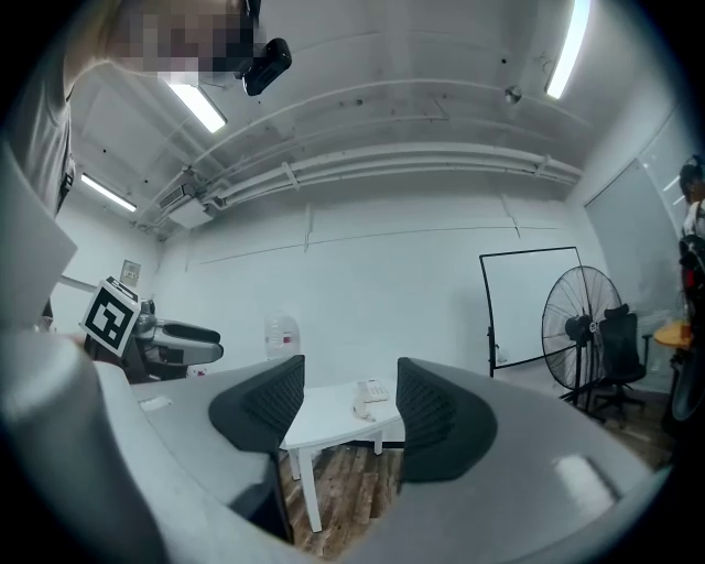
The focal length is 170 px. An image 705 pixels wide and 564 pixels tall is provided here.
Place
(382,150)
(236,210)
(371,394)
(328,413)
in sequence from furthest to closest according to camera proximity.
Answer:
(236,210), (382,150), (371,394), (328,413)

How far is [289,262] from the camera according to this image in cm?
183.9

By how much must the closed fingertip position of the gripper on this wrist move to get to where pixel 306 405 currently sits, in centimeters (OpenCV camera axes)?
(-23.5, 67.1, 68.1)

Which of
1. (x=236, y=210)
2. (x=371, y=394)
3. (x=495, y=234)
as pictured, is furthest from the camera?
(x=236, y=210)

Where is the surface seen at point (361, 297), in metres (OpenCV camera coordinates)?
(0.113, 0.195, 1.558)

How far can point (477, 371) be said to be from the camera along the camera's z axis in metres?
1.149

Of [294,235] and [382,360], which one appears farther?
[294,235]

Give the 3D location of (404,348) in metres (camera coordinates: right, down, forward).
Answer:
(0.481, 0.625, 1.355)

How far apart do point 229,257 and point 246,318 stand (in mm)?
990

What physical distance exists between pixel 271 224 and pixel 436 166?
2.085 metres

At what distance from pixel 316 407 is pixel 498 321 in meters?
1.353

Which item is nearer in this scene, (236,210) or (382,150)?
(382,150)

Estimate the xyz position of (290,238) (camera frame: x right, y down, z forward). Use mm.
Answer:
(-721, -471, 1932)

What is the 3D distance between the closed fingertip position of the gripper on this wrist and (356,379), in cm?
153.1

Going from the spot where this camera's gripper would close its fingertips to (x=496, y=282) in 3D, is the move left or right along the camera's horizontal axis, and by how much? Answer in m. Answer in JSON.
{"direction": "right", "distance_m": 1.133}

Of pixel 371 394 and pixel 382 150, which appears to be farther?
pixel 382 150

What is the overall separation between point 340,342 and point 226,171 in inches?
104.08

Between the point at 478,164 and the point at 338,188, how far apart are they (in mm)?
1643

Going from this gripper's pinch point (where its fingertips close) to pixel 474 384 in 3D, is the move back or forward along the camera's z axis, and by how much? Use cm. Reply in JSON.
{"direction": "back", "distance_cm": 5.2}

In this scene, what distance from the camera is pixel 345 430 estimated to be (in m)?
0.569

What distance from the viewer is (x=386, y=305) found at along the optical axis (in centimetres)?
149.2

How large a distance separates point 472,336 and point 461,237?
3.186 feet

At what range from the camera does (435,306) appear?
139.1cm

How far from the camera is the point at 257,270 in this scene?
191.6 centimetres

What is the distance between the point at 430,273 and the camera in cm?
147.8

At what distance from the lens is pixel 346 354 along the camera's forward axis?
1.449 metres

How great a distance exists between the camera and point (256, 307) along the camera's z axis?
5.828 feet
